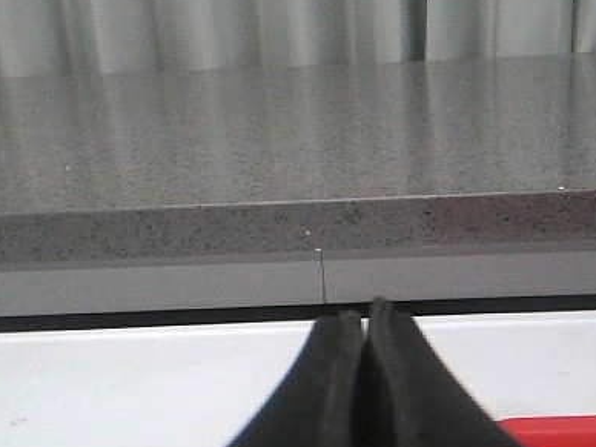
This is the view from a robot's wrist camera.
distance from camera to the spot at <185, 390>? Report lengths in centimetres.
51.3 cm

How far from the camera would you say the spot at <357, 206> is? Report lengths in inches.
21.5 in

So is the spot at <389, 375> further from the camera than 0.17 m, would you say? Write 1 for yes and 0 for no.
0

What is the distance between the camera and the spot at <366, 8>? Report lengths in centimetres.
112.7 cm

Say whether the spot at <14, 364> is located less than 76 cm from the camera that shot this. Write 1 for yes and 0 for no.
1

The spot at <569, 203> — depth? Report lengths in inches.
20.7 in

